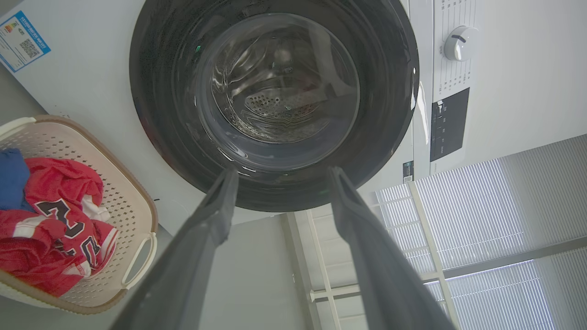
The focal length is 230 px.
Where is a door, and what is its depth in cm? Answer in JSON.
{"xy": [160, 115], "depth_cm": 40.6}
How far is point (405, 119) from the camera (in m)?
0.406
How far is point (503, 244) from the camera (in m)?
1.573
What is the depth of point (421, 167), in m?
0.542
